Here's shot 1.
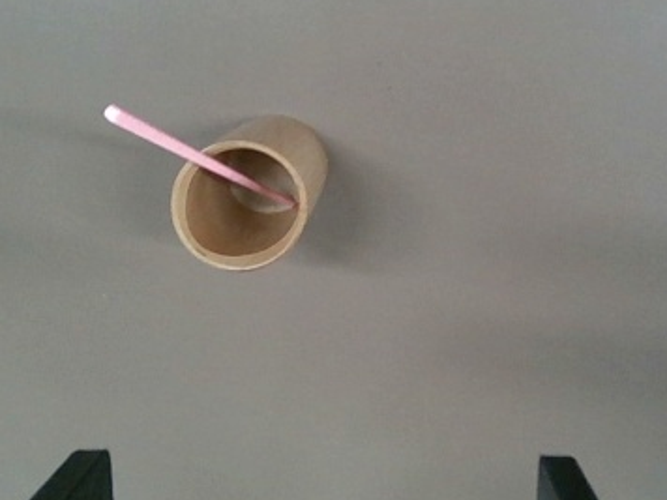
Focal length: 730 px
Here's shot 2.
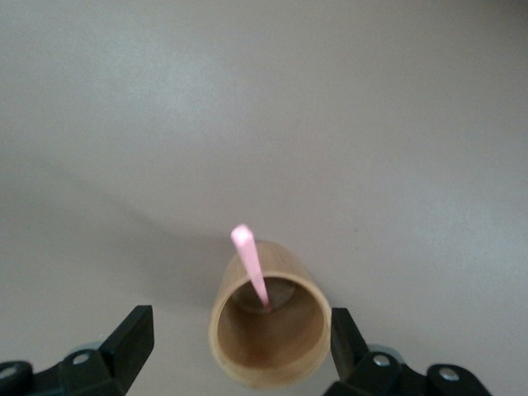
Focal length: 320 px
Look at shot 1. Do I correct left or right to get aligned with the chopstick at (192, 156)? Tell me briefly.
Hmm, left.
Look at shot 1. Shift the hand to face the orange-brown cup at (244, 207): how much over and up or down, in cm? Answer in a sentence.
I'd say 9 cm to the left and 2 cm up.
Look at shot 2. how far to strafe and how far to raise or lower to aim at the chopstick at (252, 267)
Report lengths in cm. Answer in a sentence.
Adjust 0 cm to the right and 2 cm up.
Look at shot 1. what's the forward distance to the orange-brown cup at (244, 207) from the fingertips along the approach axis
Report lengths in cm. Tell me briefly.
About 38 cm along the axis.
